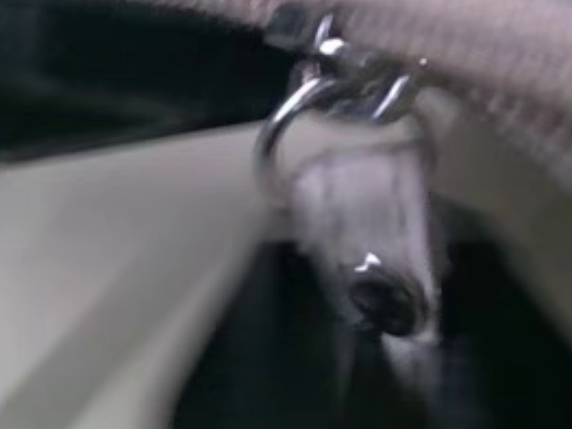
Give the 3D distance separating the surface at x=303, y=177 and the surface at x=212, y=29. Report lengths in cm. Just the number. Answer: 1.6
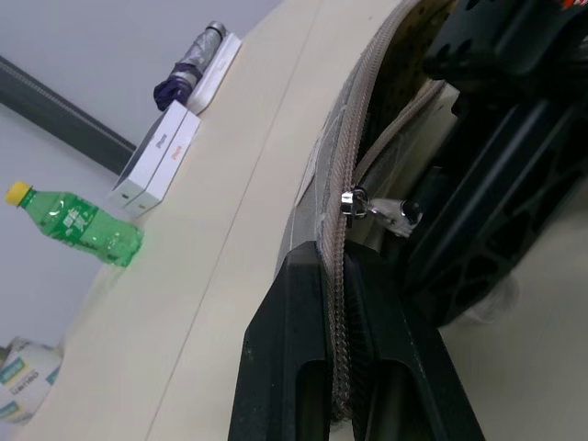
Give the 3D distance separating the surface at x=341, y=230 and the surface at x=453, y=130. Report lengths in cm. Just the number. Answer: 5.1
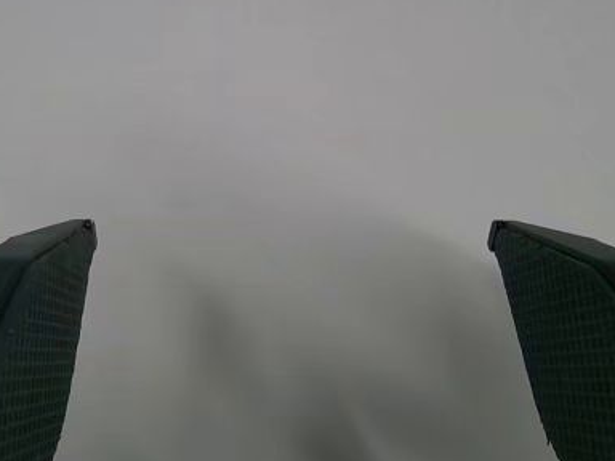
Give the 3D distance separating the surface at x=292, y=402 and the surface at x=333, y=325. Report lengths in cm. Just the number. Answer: 1.7
